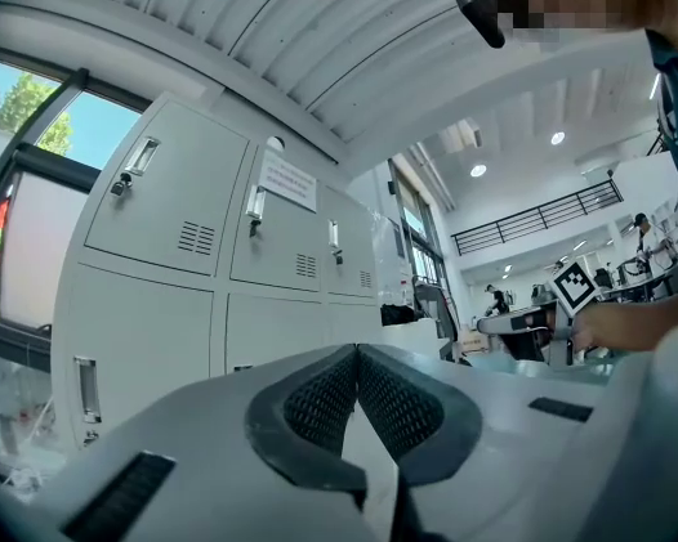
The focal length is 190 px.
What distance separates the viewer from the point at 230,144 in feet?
1.479

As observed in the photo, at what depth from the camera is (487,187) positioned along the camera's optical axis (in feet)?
18.269

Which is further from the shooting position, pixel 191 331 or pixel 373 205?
pixel 373 205

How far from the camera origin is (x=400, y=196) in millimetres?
4063

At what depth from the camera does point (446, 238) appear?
622.5 centimetres

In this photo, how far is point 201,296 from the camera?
1.163 feet

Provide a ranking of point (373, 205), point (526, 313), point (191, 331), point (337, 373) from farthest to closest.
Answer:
point (373, 205)
point (191, 331)
point (526, 313)
point (337, 373)

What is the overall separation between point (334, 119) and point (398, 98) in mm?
600

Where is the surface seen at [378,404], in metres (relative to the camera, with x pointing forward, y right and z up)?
(0.090, 0.019, -0.070)

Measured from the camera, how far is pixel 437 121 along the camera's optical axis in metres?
1.185

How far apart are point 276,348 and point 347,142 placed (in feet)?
6.380

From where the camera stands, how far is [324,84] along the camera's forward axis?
1.128 meters

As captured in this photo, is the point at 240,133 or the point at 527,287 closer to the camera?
the point at 240,133

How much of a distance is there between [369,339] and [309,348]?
0.933 feet

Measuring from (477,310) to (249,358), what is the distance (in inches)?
302.65

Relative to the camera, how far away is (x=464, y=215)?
6242 mm

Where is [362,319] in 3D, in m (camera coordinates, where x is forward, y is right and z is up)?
(0.718, 0.087, -0.184)

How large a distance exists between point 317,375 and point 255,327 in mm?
395

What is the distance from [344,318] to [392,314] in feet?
0.992

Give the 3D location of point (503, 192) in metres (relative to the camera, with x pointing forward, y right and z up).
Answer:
(5.172, 5.795, 2.684)

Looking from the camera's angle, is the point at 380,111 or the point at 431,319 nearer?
the point at 431,319

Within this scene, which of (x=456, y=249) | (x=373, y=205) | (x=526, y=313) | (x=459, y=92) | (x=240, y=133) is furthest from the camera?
(x=456, y=249)

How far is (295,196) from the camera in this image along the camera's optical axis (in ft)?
1.983
